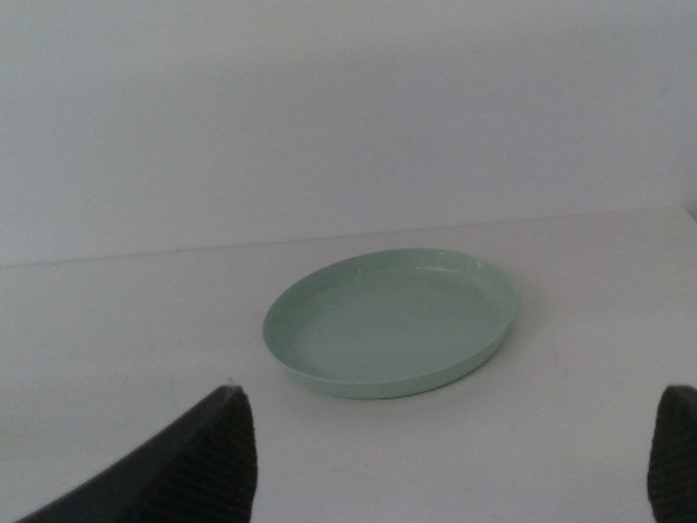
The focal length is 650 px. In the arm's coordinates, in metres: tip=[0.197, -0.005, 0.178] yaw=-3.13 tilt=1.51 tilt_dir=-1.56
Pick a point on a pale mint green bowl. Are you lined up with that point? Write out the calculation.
Pale mint green bowl: pixel (391, 321)
Spot straight below the gripper: below the picture
Offset right in the picture ≈ -0.043 m
Offset up in the picture ≈ 0.334 m
Picture right, in the arm's axes = (cos(yaw), sin(yaw)) = (cos(-3.13), sin(-3.13)) = (-1.000, -0.012)
Picture up, in the arm's axes = (-sin(yaw), cos(yaw)) = (0.012, -1.000)
Move = offset right × picture right + offset up × picture up = -0.043 × (-1.000, -0.012) + 0.334 × (0.012, -1.000) = (0.047, -0.333) m
New position = tip + move = (0.197, -0.005) + (0.047, -0.333) = (0.244, -0.338) m
Length of the move = √(0.047² + (-0.333)²) = 0.336 m
Lined up (within 0.02 m)? 0.336 ≥ 0.02, so no
